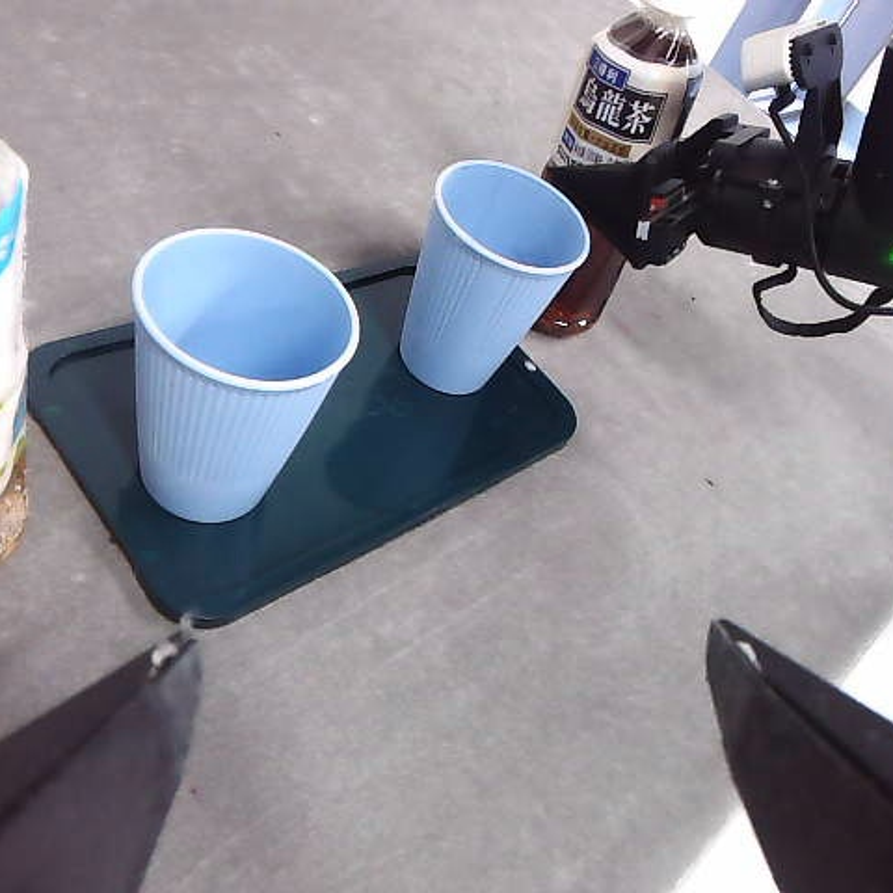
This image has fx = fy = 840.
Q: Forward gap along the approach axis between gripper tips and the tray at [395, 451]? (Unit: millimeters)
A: About 310 mm.
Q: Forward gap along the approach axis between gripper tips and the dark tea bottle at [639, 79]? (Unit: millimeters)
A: About 377 mm.
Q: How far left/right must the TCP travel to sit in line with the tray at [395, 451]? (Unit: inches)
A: Left by 1.3 in.
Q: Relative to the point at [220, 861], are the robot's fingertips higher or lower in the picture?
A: Higher.
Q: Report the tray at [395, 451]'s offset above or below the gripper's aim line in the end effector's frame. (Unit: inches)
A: Down by 3.4 in.
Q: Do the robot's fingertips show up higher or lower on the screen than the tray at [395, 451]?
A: Lower.
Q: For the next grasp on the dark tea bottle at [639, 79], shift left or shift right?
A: Right.
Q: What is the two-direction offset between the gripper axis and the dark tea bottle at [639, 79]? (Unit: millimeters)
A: Right by 94 mm; up by 96 mm.
